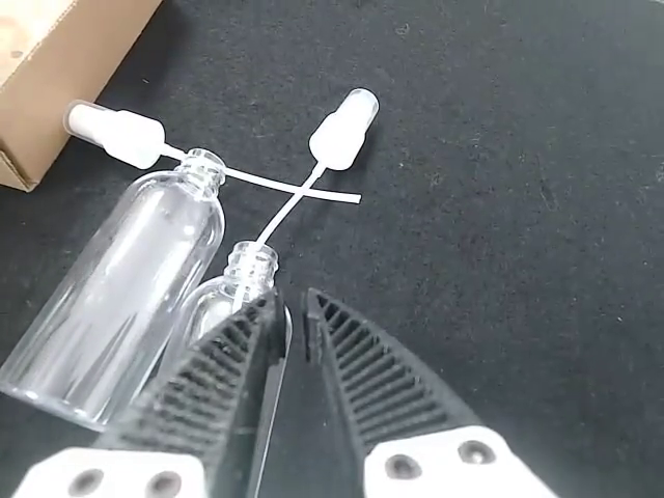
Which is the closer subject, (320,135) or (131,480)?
(131,480)

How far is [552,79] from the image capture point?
0.911 ft

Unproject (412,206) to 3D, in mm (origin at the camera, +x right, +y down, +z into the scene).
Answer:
(42, -18, 227)

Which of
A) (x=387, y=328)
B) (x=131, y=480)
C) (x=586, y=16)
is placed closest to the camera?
(x=131, y=480)

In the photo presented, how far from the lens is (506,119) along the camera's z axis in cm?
25.9

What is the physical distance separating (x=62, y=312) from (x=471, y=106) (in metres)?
0.223

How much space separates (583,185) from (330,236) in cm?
13.5

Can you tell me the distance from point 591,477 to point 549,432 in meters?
0.021

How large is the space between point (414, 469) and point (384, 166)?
17.8cm

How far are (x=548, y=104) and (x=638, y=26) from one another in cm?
11.0

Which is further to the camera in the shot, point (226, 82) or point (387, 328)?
point (226, 82)

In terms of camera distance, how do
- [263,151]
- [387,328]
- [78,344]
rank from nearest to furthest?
[78,344]
[387,328]
[263,151]

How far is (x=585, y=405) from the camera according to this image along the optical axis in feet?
0.617

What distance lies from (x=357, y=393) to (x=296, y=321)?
0.102 meters

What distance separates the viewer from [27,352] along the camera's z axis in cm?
15.9

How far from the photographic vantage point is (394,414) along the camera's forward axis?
8.9 cm

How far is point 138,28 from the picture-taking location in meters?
0.264

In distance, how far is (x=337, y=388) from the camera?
96mm

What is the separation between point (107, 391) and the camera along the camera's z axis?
0.159 metres

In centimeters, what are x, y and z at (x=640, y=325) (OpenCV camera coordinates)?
(13.8, 3.6, 20.7)

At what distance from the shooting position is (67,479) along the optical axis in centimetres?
7.2

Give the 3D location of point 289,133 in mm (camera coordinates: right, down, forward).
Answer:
(-18, -57, 242)

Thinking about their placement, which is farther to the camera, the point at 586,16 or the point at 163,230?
the point at 586,16
